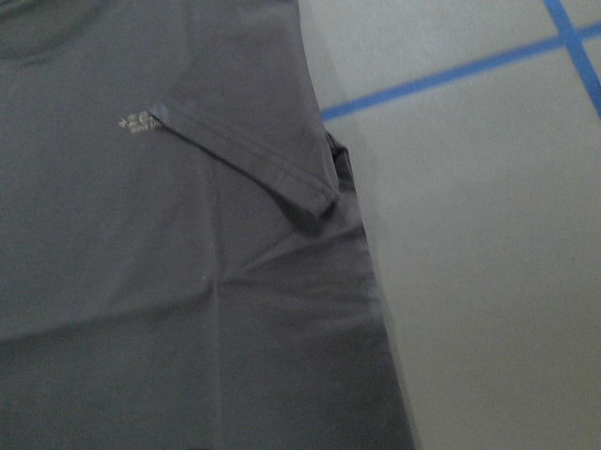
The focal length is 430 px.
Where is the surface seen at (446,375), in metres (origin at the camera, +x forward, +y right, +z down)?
(0.257, 0.086, 0.090)

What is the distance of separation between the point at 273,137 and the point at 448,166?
0.12 meters

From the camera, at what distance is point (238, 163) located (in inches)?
12.67

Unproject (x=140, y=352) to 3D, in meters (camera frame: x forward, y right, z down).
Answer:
(0.303, -0.113, 0.090)

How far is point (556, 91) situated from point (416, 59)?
9.4 centimetres

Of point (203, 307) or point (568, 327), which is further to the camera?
point (203, 307)

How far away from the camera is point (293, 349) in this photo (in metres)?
0.28

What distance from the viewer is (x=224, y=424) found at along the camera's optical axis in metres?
0.28

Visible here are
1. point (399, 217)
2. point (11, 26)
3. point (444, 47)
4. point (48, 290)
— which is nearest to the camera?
point (399, 217)

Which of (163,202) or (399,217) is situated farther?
(163,202)

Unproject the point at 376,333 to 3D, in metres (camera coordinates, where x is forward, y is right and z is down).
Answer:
(0.271, 0.046, 0.068)

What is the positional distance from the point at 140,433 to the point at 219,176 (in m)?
0.18

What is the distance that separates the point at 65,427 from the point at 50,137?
0.764 ft

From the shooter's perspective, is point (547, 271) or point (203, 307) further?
point (203, 307)

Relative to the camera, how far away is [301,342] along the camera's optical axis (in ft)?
0.92

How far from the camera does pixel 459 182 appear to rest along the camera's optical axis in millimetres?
283

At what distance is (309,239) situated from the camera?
0.29 m

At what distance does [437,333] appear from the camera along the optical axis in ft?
0.87

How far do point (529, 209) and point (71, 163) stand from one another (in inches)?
13.58

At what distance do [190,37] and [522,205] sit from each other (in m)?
0.29

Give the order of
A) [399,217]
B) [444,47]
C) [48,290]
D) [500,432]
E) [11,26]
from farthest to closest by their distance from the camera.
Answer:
[11,26], [48,290], [444,47], [399,217], [500,432]

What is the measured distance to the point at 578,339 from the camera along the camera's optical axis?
0.25 meters

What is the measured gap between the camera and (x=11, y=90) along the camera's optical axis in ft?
1.29
